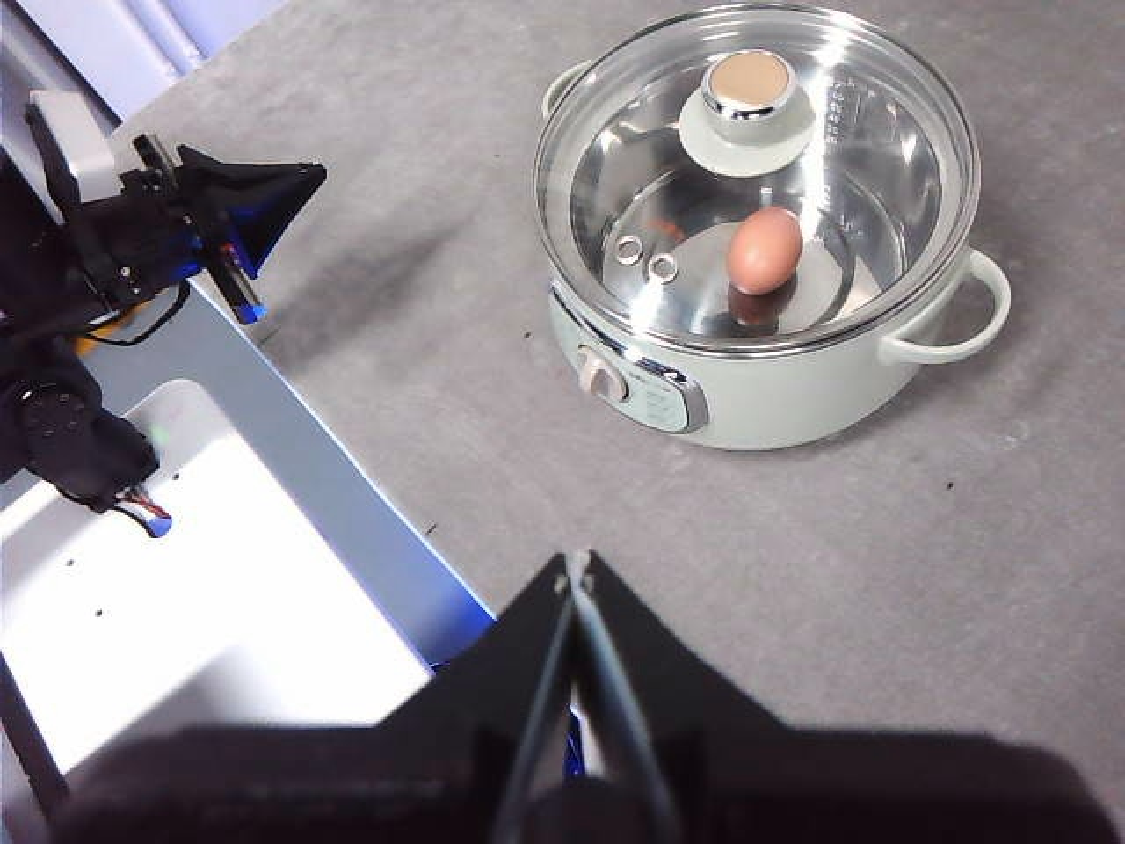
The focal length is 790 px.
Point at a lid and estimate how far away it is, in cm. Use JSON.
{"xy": [849, 136], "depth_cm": 48.3}
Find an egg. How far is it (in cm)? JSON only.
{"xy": [767, 241], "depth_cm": 47.9}
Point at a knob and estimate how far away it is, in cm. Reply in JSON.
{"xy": [600, 378], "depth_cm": 45.4}
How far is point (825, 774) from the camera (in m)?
0.05
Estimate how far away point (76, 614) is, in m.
0.54
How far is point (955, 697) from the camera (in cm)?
43.4
